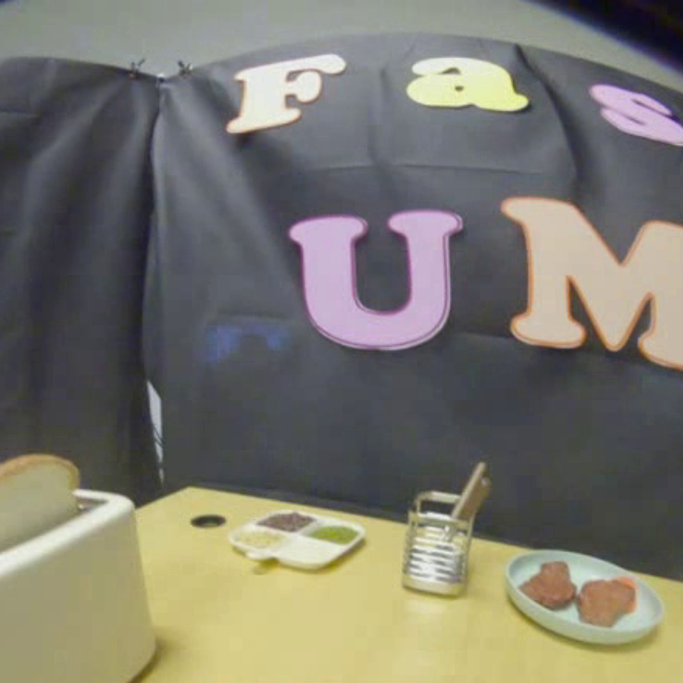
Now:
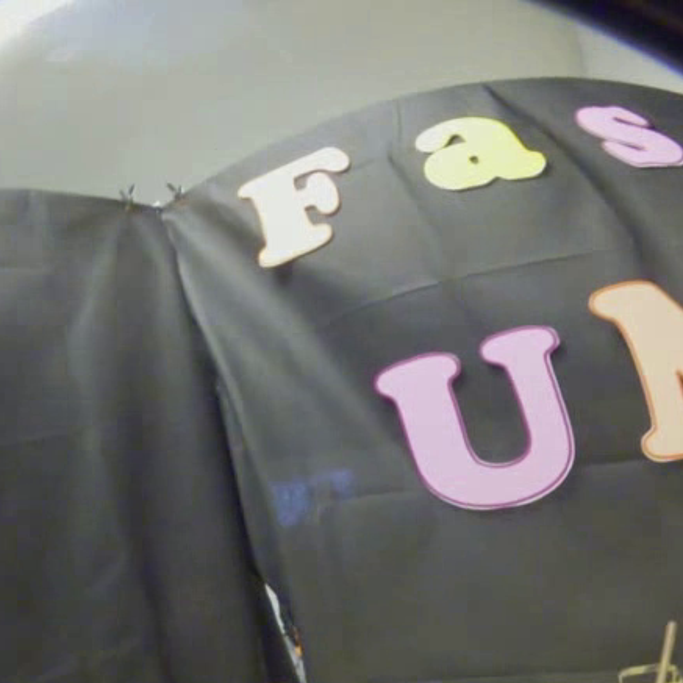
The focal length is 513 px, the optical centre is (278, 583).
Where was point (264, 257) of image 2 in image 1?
[233, 125]
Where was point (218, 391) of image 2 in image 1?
[150, 218]
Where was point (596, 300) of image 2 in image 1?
[510, 205]
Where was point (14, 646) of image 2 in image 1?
out of view
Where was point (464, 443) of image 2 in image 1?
[352, 289]
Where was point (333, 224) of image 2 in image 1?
[304, 110]
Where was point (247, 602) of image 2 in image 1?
[124, 390]
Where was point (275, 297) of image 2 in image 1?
[230, 155]
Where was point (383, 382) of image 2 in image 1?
[296, 230]
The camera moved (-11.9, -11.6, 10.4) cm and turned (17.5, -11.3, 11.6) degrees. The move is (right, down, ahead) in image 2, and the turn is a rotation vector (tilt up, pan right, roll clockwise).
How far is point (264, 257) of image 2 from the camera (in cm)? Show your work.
In image 1: (233, 125)
Lens distortion: too large to triangulate
Depth ≈ 92.9 cm
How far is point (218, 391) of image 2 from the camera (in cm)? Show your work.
In image 1: (150, 218)
Lens distortion: too large to triangulate
Depth ≈ 105.8 cm
